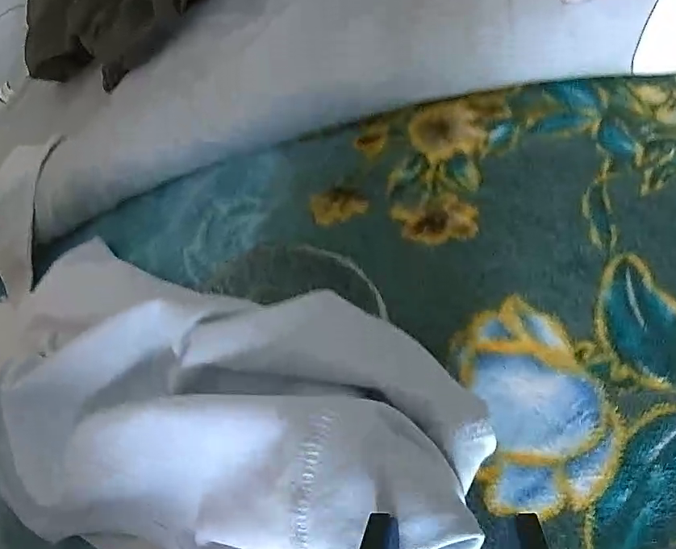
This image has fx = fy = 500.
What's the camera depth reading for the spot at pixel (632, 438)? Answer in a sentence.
From where the picture was taken, the spot at pixel (632, 438) is about 14.9 centimeters away.

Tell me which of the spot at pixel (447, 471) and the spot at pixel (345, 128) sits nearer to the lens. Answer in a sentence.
When the spot at pixel (447, 471) and the spot at pixel (345, 128) are compared by distance to the camera, the closer is the spot at pixel (447, 471).

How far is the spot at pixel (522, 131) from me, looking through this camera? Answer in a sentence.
The spot at pixel (522, 131) appears at a camera distance of 23.4 centimeters.

